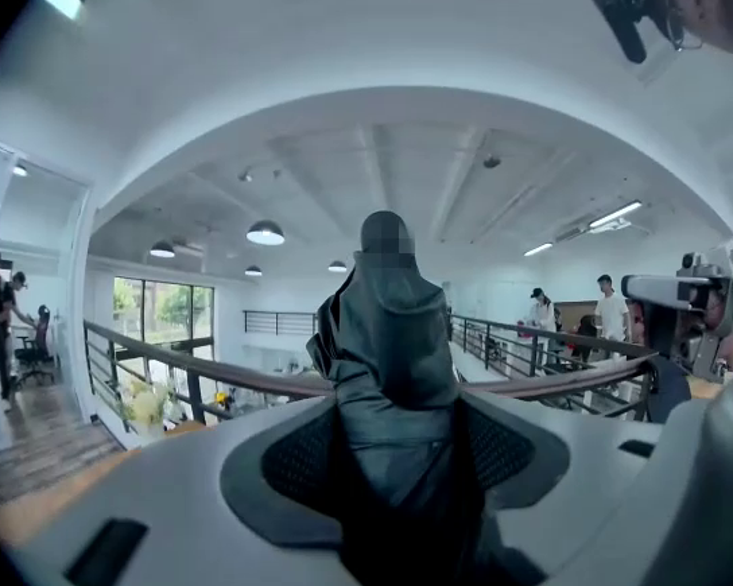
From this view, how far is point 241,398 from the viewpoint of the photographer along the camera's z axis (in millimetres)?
6609

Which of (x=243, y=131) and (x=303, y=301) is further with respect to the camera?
(x=303, y=301)

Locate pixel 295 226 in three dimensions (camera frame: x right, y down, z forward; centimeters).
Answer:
(-215.8, -199.1, 594.3)

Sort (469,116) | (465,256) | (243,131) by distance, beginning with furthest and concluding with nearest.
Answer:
(465,256)
(243,131)
(469,116)

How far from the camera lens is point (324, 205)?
466.4 cm

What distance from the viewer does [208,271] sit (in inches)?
180.24

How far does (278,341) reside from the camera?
7.517 m

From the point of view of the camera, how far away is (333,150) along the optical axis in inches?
115.49

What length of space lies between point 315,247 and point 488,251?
20.324ft

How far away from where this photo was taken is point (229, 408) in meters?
6.206

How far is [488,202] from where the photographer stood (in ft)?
13.095

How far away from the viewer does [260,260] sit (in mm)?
7349

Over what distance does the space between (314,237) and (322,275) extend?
4.416 feet

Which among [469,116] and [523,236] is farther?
[523,236]

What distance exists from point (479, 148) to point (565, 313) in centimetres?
636.3

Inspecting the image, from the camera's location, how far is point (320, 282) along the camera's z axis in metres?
7.271

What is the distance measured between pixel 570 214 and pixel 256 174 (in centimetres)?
691.0

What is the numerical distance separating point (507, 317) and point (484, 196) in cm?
465.7

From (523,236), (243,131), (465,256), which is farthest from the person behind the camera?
(465,256)

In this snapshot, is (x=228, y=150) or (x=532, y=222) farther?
(x=532, y=222)

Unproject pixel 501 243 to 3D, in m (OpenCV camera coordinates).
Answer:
(4.595, -1.757, 5.964)

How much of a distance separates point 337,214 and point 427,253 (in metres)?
3.293

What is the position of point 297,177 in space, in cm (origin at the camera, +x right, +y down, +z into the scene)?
(-134.1, -217.4, 351.0)
